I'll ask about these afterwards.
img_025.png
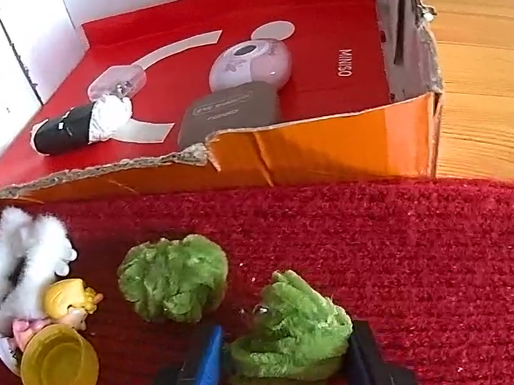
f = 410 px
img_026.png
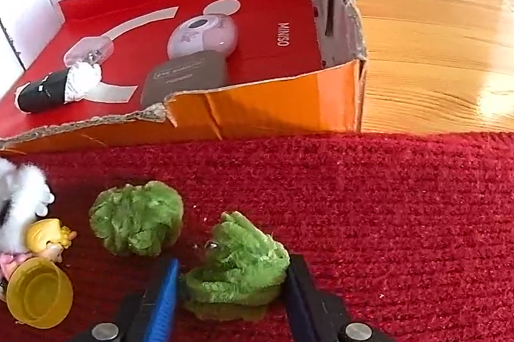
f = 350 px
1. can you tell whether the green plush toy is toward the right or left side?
left
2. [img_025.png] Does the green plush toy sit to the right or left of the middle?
left
